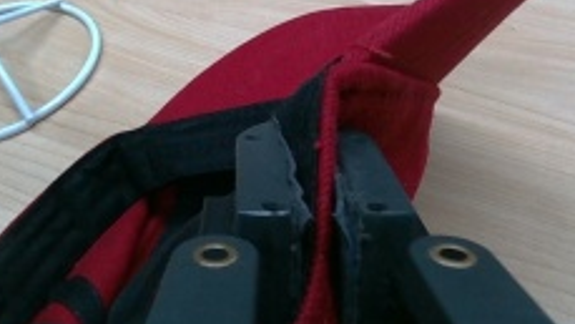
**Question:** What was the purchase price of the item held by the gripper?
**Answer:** The purchase price cannot be determined from the photograph.

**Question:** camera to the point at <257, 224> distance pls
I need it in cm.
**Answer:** 7.9

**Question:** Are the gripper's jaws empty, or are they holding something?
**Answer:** Holding something

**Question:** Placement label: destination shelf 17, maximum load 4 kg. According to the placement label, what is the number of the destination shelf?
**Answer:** Shelf 17

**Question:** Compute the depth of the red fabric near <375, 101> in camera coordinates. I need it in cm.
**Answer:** 12.9

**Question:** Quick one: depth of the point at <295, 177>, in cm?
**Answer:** 9.4

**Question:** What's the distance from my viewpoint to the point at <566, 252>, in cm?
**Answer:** 23.2

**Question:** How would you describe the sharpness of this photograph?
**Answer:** The photograph is somewhat soft and lacks fine detail.

